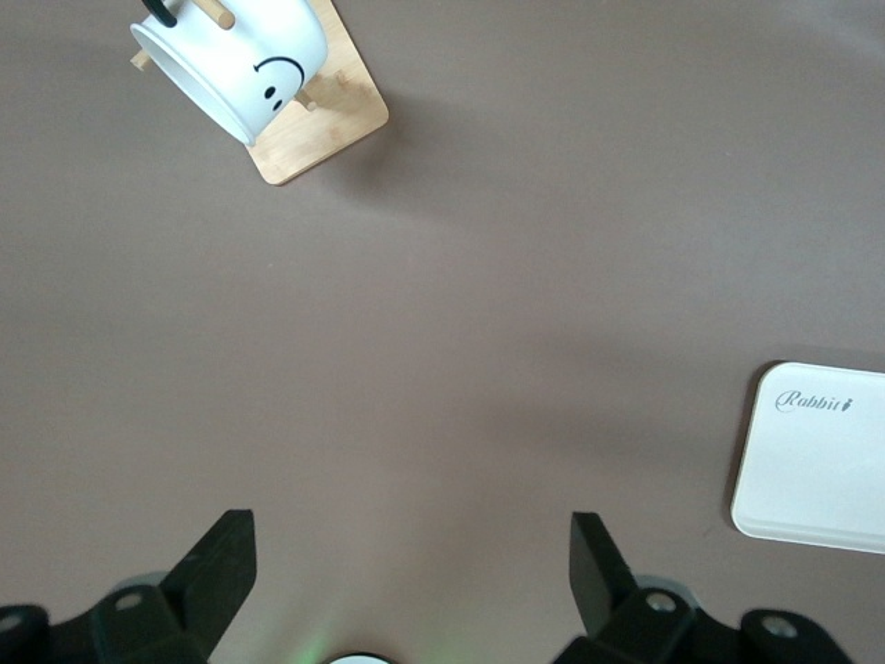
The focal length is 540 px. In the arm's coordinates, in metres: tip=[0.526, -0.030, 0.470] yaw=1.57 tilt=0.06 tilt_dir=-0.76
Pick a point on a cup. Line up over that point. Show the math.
Cup: at (241, 62)
Going straight down, the gripper lands at: (454, 338)
Error right in the image ≈ -0.118 m
Error up in the image ≈ 0.209 m
Image right, in the arm's axes = (cos(yaw), sin(yaw)) = (cos(1.57), sin(1.57)) = (0.001, 1.000)
Image up, in the arm's axes = (-sin(yaw), cos(yaw)) = (-1.000, 0.001)
Move = error right × image right + error up × image up = -0.118 × (0.001, 1.000) + 0.209 × (-1.000, 0.001) = (-0.209, -0.118) m
Goal = tip + move = (0.526, -0.030) + (-0.209, -0.118) = (0.317, -0.148) m
Distance to move = √((-0.209)² + (-0.118)²) = 0.240 m
Already lined up (within 0.02 m)? 0.240 ≥ 0.02, so no
